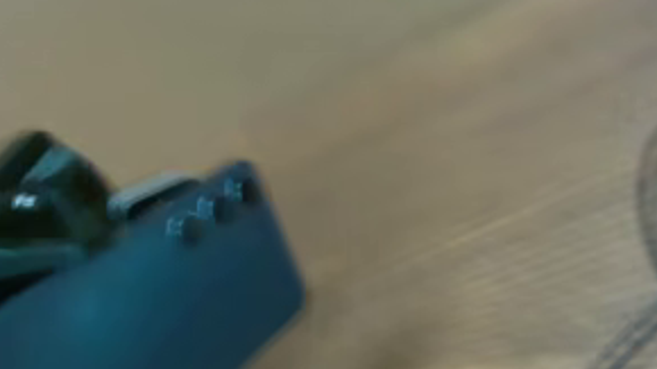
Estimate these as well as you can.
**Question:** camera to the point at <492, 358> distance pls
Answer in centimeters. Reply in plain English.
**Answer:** Depth: 42.6 cm.

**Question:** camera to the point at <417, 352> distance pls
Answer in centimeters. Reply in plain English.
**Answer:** Depth: 46.6 cm.

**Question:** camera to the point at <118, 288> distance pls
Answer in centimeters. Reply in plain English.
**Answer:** Depth: 25.9 cm.

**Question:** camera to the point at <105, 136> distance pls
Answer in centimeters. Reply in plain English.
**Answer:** Depth: 94.2 cm.

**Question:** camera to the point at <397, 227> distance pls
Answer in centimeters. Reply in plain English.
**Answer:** Depth: 56.2 cm.

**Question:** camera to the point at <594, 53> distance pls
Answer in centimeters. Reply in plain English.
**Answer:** Depth: 53.9 cm.

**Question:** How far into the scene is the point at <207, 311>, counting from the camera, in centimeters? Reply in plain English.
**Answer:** 28.7 cm.

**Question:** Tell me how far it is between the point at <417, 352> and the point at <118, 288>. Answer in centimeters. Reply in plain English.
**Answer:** About 25.5 cm, straight-line.

